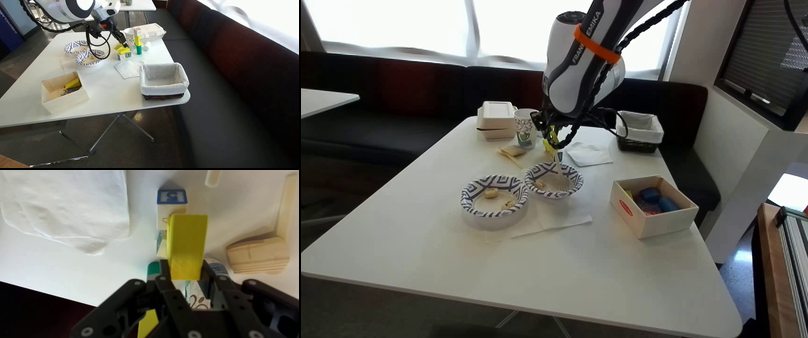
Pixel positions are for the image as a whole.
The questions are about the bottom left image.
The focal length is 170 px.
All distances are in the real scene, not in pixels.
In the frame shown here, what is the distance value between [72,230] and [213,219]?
0.177 m

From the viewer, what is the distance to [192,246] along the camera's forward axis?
147 millimetres

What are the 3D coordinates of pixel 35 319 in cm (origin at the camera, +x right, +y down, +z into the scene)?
(-49.3, 27.7, 73.1)

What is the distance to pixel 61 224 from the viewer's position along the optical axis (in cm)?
21.5

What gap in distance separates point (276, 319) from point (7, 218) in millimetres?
287

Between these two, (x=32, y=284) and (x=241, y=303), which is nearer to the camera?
(x=241, y=303)

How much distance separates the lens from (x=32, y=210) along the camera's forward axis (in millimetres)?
202

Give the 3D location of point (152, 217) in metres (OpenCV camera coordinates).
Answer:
(0.002, -0.045, 0.205)

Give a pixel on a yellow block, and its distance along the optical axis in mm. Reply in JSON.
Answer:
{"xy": [187, 239], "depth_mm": 146}

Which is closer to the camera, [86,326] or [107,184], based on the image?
[86,326]

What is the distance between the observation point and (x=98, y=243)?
23.6cm

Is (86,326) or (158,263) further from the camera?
(158,263)

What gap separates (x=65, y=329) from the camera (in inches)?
30.49

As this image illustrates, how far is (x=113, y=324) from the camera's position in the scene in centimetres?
8.5

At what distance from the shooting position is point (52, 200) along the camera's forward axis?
192mm

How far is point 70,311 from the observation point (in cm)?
82.6

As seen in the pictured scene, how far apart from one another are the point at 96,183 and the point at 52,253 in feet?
0.471

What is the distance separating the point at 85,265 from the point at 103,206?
0.122m
